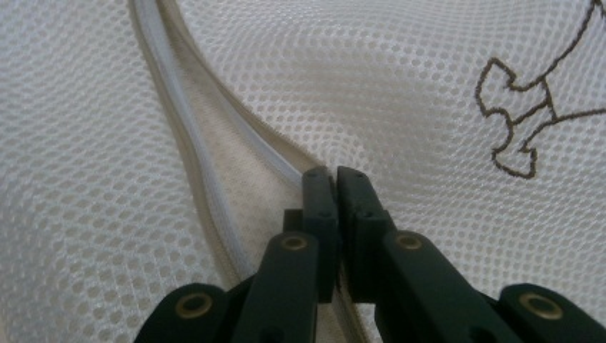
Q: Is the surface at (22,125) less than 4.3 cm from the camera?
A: No
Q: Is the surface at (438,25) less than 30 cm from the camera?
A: Yes
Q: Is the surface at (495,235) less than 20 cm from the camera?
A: Yes
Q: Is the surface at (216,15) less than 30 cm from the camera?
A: Yes
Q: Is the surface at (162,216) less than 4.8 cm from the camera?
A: No
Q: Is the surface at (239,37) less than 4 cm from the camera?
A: No
